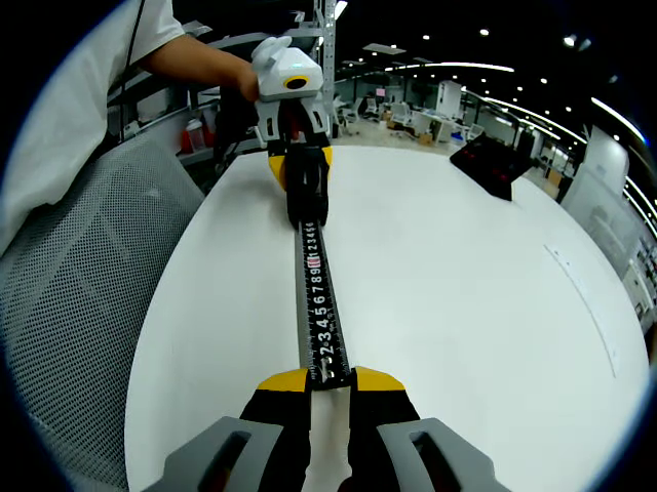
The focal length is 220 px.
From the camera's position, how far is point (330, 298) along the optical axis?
154mm

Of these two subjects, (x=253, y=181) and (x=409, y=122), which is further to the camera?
(x=409, y=122)

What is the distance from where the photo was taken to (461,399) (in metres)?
0.11

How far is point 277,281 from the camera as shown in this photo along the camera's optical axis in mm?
186

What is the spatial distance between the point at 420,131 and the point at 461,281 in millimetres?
4198

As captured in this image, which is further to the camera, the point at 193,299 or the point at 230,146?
the point at 230,146

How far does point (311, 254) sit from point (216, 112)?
126.2 cm

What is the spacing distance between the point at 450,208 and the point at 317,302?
272 millimetres

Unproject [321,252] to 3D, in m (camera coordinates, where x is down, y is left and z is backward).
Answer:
(-0.007, 0.009, -0.191)

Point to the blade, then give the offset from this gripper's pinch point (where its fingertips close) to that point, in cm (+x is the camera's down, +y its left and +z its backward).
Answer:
(316, 313), offset (-2.6, 1.4, -1.9)

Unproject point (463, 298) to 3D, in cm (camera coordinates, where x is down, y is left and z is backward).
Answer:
(3.6, -12.5, -17.8)

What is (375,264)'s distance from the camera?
0.20 metres

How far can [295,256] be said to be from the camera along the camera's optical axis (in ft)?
0.69

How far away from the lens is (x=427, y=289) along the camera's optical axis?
0.18 meters

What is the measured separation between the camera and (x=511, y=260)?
22.0cm

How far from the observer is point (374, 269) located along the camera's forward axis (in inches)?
7.91

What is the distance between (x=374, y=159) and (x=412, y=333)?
0.40 metres

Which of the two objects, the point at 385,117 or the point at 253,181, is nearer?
the point at 253,181
